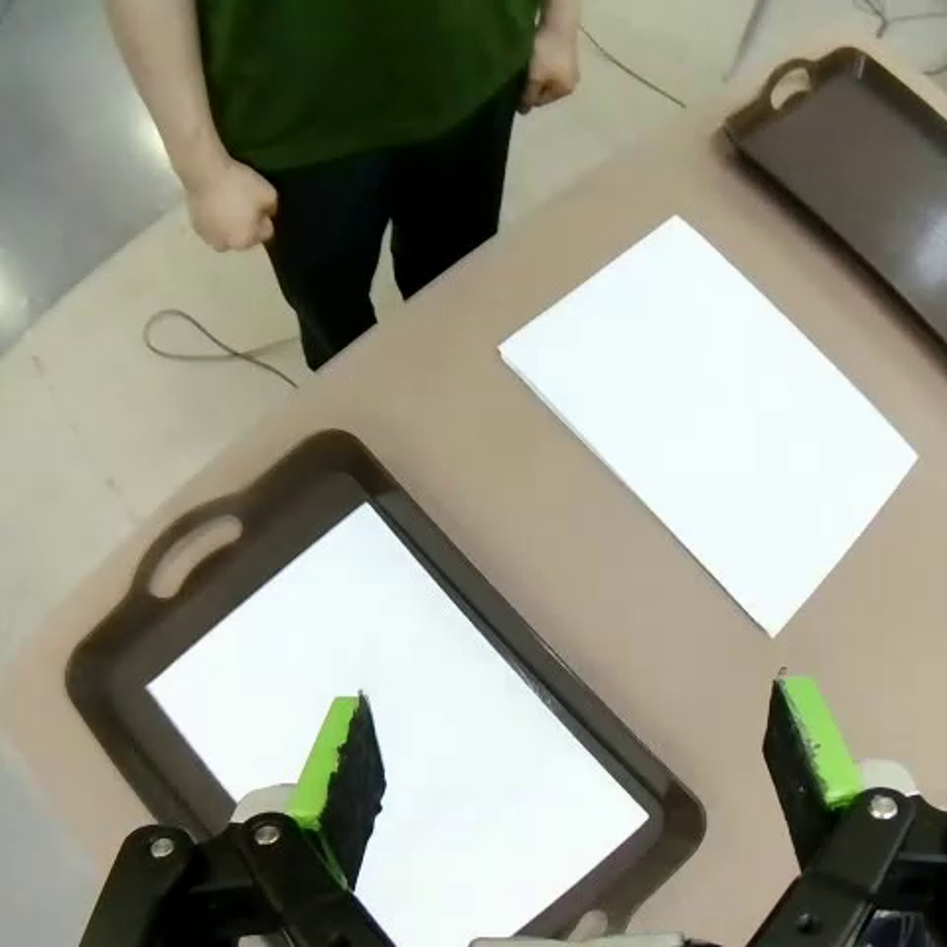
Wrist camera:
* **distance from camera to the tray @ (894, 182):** 63.2 centimeters.
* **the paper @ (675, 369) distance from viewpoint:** 55.3 centimeters.
